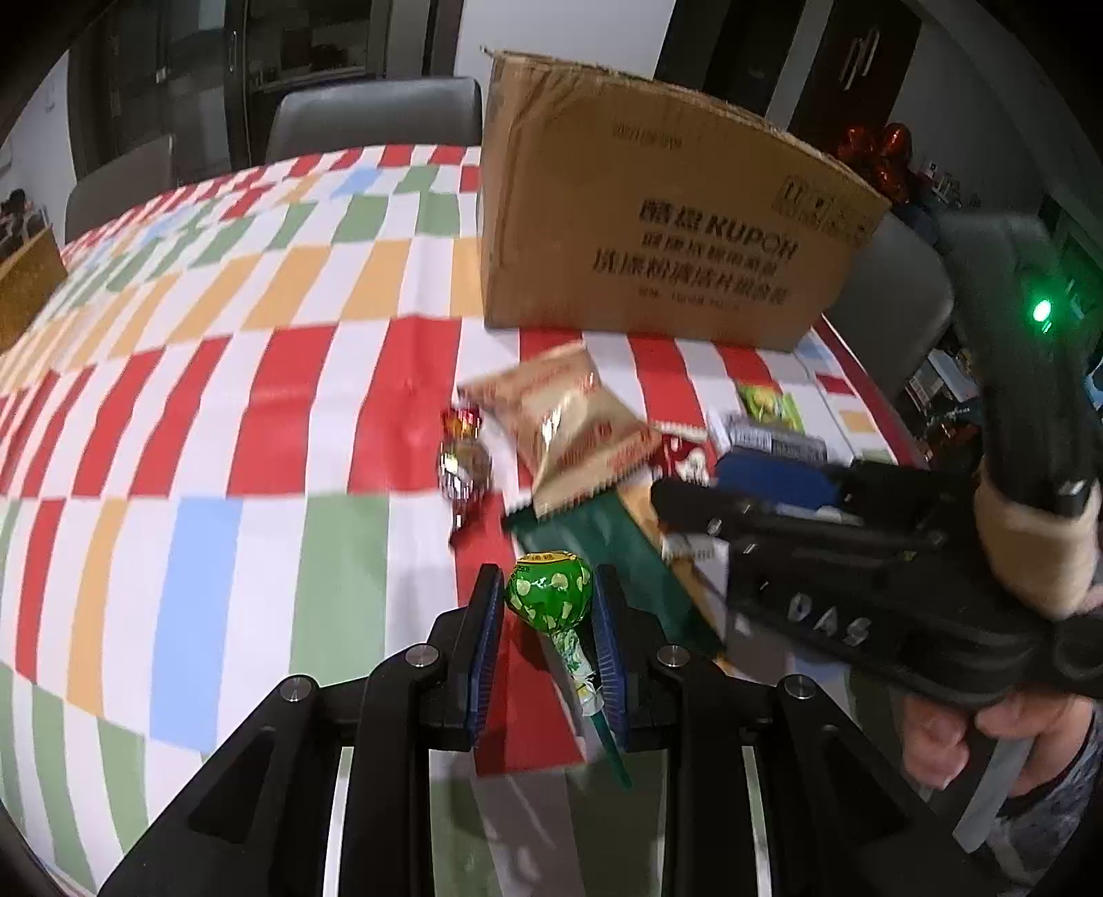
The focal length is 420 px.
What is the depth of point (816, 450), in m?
0.20
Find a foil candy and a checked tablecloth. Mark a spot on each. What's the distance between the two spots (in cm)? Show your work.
Foil candy: at (464, 470), depth ≈ 16.0 cm
Checked tablecloth: at (207, 428), depth ≈ 16.4 cm
Gap across the image ≈ 14.2 cm
Depth gap = 16.4 - 16.0 = 0.4 cm
Total distance = sqrt(gap across the image^2 + depth gap^2) = sqrt(14.2^2 + 0.4^2) = 14.2 cm
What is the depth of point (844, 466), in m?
0.14
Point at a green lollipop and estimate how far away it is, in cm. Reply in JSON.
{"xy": [550, 597], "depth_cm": 10.8}
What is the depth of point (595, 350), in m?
0.24
